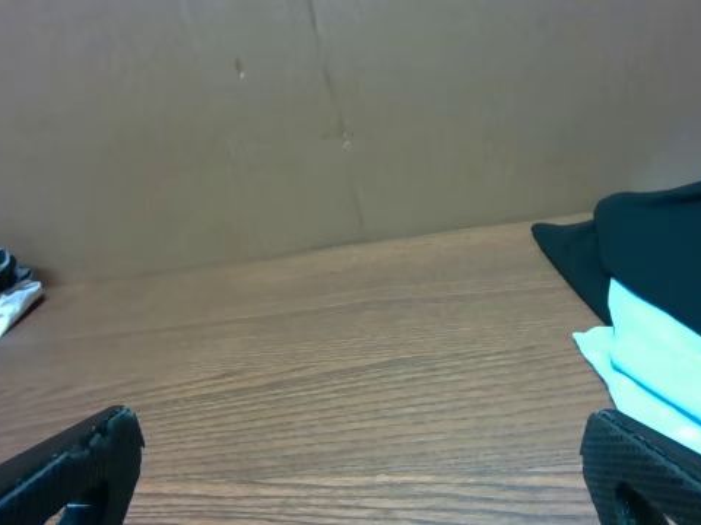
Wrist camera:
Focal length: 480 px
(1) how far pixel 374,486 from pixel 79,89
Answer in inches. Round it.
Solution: 23 in.
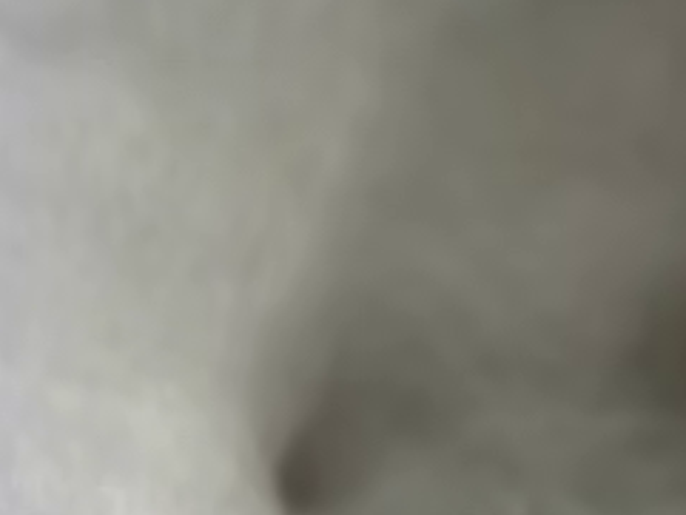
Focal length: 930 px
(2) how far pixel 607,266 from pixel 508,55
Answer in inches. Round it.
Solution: 1 in.
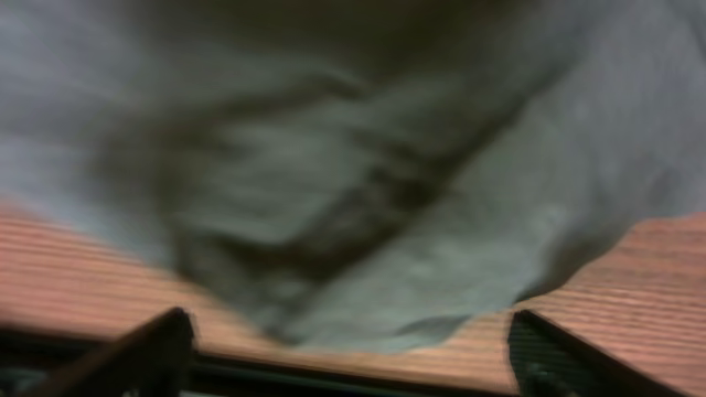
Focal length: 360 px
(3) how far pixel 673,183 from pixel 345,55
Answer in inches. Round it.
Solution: 3 in.
